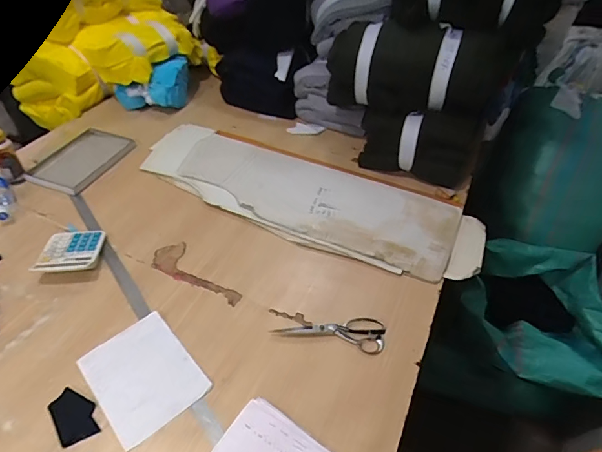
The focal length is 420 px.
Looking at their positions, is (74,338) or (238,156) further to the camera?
(238,156)

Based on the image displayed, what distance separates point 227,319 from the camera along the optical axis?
83.0 centimetres

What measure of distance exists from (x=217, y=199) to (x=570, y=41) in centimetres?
113.9

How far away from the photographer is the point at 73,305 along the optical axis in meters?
0.849

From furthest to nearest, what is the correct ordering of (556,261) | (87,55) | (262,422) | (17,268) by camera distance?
(87,55)
(556,261)
(17,268)
(262,422)

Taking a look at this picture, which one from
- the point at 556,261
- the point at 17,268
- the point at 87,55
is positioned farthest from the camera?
the point at 87,55

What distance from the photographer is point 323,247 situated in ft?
3.235

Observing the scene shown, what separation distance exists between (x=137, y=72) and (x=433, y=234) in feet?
3.259

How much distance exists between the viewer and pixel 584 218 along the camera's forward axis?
129.5 centimetres

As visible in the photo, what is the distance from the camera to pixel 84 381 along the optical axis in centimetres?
72.4

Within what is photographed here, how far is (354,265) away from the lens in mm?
944

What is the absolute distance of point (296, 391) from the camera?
72.8cm

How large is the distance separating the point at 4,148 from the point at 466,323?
1.281m

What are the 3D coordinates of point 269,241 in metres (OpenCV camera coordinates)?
(-0.076, 0.036, 0.992)

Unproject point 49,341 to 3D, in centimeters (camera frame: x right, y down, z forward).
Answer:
(-46.8, 21.6, 78.1)

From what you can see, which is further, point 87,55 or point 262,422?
point 87,55

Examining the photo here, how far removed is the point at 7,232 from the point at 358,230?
2.693 ft

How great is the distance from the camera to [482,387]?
51.87 inches

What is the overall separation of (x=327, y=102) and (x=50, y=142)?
833mm

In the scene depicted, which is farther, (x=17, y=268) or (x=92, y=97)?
(x=92, y=97)

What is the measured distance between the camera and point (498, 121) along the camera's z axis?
1.305 m

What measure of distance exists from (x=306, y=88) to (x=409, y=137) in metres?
0.377

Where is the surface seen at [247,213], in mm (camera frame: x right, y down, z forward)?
(-134, -32, 1051)
